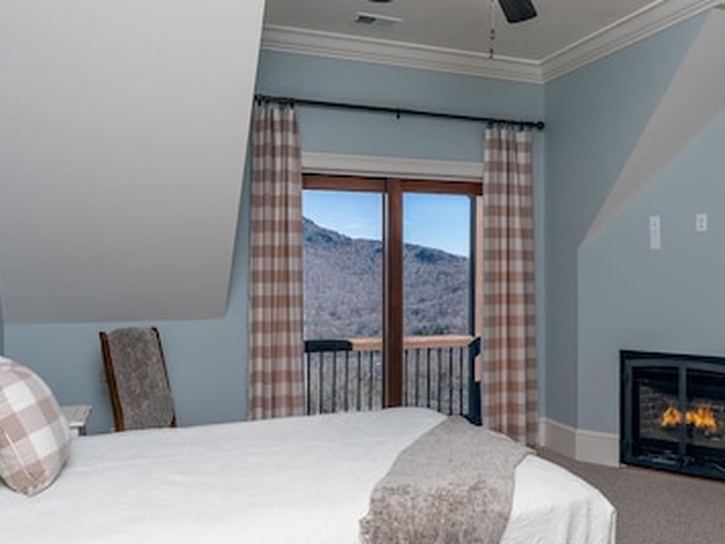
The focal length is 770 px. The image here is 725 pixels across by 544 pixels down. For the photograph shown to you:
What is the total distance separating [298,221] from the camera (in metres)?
4.87

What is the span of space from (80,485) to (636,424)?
3.56m

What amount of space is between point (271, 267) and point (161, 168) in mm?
1096

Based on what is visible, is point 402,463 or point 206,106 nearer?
point 402,463

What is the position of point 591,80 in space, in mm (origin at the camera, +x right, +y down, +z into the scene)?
(1555, -1302, 5027)

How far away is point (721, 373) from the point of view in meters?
4.42

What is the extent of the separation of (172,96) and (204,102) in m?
0.15

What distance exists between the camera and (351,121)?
5.12 meters

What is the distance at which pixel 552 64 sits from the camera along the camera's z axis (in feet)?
17.5

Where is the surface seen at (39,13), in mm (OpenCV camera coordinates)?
(-1263, -1029, 3224)

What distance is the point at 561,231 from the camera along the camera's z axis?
5430mm

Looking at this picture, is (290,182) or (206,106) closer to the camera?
(206,106)

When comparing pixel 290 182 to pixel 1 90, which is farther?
pixel 290 182

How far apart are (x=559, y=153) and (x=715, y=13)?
168cm

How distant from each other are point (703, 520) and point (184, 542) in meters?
2.89

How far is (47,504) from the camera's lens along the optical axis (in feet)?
7.53

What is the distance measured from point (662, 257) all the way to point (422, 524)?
3.22 m

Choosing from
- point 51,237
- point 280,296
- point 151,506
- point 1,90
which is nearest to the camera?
point 151,506

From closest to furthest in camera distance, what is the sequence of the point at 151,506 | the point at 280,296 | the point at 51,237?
the point at 151,506 → the point at 51,237 → the point at 280,296

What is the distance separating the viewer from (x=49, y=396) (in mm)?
2709

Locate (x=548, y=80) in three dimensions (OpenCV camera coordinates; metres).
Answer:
(1.38, -1.42, 5.53)

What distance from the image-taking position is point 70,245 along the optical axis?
415 centimetres

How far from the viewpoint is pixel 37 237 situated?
4067 mm
